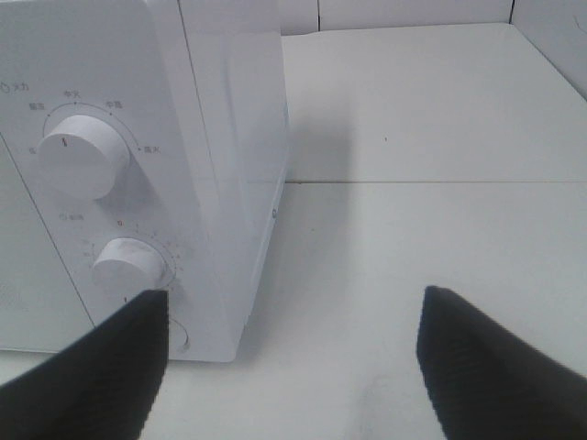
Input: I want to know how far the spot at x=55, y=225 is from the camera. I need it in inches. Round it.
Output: It's about 10 in away.
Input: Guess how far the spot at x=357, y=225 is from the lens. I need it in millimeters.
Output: Depth: 453 mm.
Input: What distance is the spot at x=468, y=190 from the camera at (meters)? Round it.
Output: About 0.49 m from the camera.
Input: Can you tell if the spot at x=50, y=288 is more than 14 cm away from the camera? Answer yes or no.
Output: yes
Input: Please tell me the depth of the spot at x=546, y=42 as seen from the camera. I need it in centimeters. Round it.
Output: Looks like 72 cm.
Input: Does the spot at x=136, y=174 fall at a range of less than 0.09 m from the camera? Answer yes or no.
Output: no
